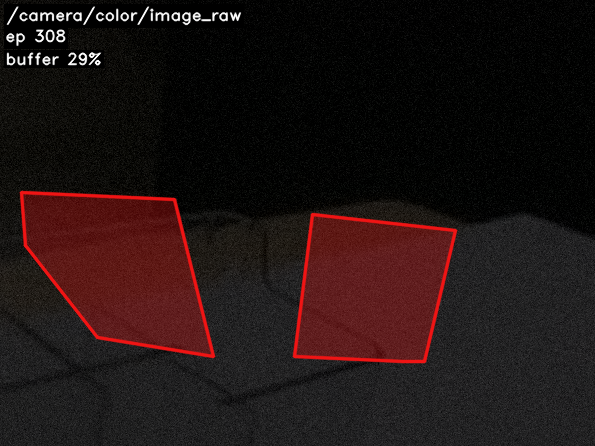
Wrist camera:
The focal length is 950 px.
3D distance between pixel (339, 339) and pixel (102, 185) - 178.5 centimeters
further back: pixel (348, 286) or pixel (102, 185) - pixel (102, 185)
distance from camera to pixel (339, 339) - 23.2 centimeters
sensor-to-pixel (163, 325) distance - 25.0 centimeters
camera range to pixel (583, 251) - 64.2 centimeters
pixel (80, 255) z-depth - 22.1 centimeters
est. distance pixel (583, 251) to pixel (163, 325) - 44.4 centimeters
